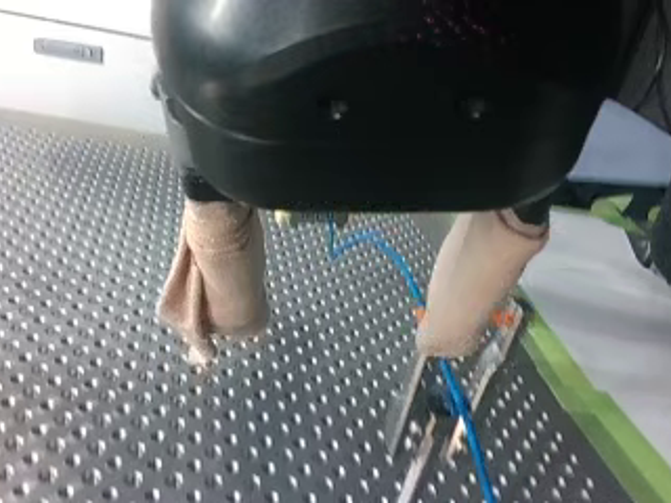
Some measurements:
Input: How far back from the lens is pixel [160, 135]? A rough figure will do.
Output: Looks like 79 centimeters.
Input: How distant is pixel [160, 135] from pixel [267, 395]? A rough figure will do.
Output: Best guess: 49 centimeters.
Input: Is the gap between the camera and pixel [7, 342] smaller than 50 centimeters? Reply YES or NO.
Output: YES
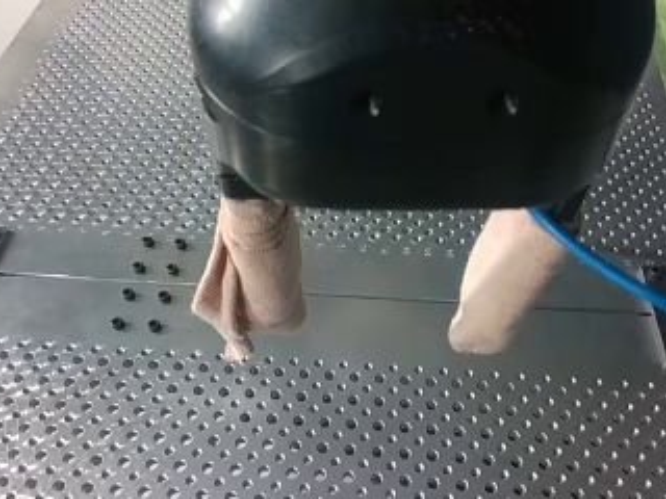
Input: How far back from the lens is pixel [583, 466]? A rough figure will do.
Output: Looks like 44 centimeters.
Input: How distant is pixel [583, 466] from pixel [565, 410]? A rough figure will do.
Output: Best guess: 4 centimeters.
Input: Is the gap between the camera and pixel [565, 410] smaller than 30 centimeters? Reply YES or NO.
Output: NO
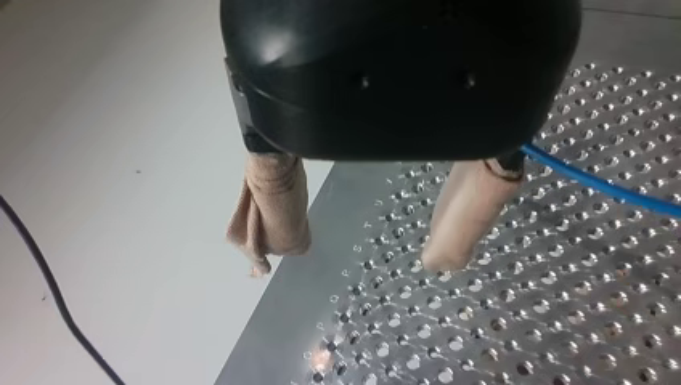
Input: How far back from the lens is pixel [135, 44]? A rough figure will do.
Output: Looks like 170 centimeters.
Input: How distant is pixel [370, 323] from pixel [135, 44]? A rough figure will do.
Output: Best guess: 170 centimeters.
Input: Is the gap between the camera and pixel [564, 149] smaller than 75 centimeters? Reply YES or NO.
Output: YES
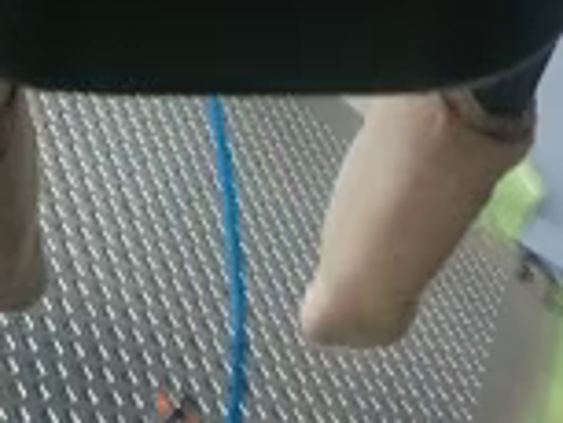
Input: How far back from the lens is pixel [218, 325]? A rough figure will do.
Output: Looks like 66 centimeters.
Input: How distant is pixel [487, 277] from pixel [421, 358]? A rough figure will do.
Output: Best guess: 16 centimeters.
Input: Is the gap between the camera and pixel [531, 413] smaller than 50 centimeters? Reply YES or NO.
Output: NO
